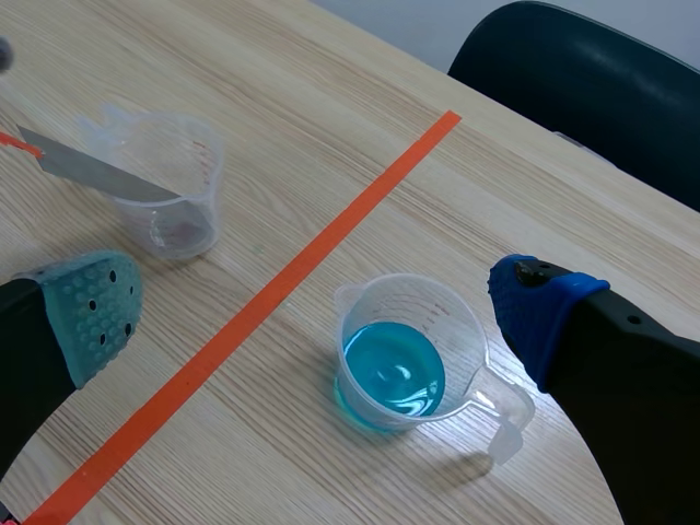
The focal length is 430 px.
How far does the camera sit from pixel (235, 496)? Give it in meters.

It's about 0.276 m away.

At what distance from the camera does pixel (36, 19) appear? Give it in meters.

It's about 0.494 m away.

How far away does pixel (529, 117) sit from the point where this was shot? Give it in meters.

It's about 0.599 m away.

If I'm looking through this camera, how far away is pixel (271, 16)? Give it in meters.

Its depth is about 0.571 m.

what's the real distance pixel (476, 269) to pixel (235, 496)
Give it in meters.

I get 0.272 m.

How much further from the camera does pixel (476, 269) appear to be than pixel (673, 497)? Give it in meters.

Looks like 0.337 m.

